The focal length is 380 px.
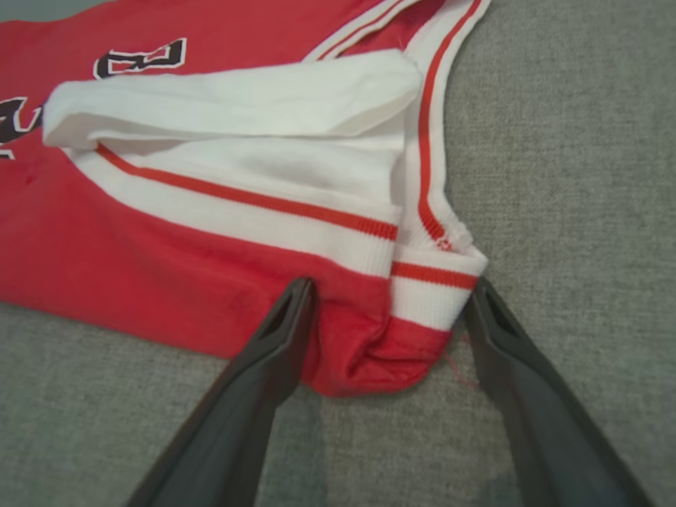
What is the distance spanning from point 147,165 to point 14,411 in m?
0.09

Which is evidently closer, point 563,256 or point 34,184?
point 563,256

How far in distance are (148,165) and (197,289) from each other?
54 millimetres

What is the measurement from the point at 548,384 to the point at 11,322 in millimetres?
170

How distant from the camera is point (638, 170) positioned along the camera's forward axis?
0.09 m

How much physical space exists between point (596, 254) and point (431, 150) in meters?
0.05

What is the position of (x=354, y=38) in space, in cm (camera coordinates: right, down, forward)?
(0.7, -8.7, 15.3)

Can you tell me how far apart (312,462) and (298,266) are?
4.8 cm

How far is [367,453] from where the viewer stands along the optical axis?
8.2cm

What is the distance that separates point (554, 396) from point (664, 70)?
0.12 m

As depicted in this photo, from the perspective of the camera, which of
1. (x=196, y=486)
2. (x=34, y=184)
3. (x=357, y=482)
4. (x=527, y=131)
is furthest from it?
(x=34, y=184)

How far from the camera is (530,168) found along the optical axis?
103 millimetres

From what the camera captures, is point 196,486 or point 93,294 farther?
point 93,294

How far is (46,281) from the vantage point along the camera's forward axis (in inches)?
5.42

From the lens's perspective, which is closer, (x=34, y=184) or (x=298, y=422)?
(x=298, y=422)

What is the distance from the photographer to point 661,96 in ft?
0.34

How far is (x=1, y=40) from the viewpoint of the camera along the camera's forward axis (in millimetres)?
285

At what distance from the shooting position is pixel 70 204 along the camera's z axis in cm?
14.9

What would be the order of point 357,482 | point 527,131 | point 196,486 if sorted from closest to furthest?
point 196,486 < point 357,482 < point 527,131

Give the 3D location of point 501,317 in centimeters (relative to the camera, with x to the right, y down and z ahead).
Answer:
(3.6, 1.4, 8.0)

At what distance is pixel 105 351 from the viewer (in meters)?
0.12

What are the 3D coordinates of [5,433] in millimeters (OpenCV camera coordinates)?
(-98, 53, 115)

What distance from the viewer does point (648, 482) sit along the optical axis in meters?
0.06
